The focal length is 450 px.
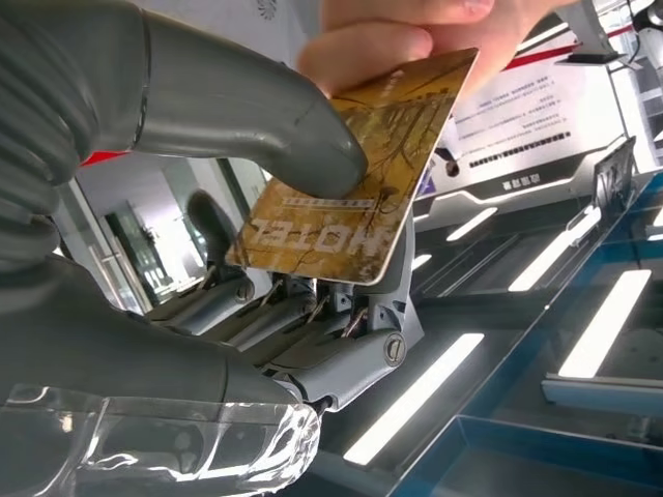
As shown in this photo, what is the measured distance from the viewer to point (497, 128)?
634.7 cm

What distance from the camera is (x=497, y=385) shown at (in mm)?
2663

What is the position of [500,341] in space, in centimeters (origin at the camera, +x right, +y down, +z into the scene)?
(131.3, 71.7, 334.3)

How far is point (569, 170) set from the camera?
5.94m

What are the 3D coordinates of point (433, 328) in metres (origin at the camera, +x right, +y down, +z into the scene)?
(0.960, 0.750, 4.097)

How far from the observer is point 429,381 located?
3030 mm

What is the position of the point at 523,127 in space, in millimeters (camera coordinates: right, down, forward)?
(2747, -1721, 6174)

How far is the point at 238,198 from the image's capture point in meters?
3.72

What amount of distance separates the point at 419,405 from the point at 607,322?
1373 millimetres

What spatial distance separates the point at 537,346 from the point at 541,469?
105.5cm

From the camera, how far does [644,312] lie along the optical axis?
3.08 meters

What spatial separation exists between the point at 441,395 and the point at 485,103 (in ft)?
16.05

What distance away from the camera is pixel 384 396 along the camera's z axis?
11.067 ft

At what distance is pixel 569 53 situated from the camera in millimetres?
2793

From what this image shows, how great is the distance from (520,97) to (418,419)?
5.12 meters

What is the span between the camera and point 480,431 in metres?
2.37
